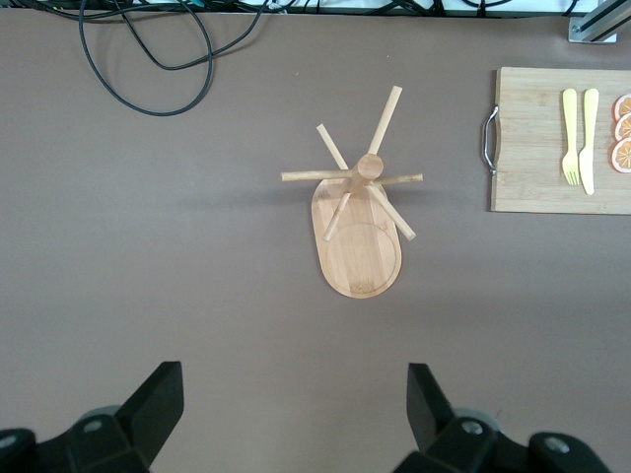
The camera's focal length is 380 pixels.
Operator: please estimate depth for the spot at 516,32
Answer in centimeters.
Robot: 64.5
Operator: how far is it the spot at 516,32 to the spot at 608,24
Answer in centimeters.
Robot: 12.7
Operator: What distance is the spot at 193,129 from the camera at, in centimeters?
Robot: 64.5
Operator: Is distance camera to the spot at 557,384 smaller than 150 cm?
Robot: yep
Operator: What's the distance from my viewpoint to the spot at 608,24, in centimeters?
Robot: 58.1
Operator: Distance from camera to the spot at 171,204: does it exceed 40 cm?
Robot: yep
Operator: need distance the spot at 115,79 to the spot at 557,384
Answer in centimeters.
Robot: 93.3
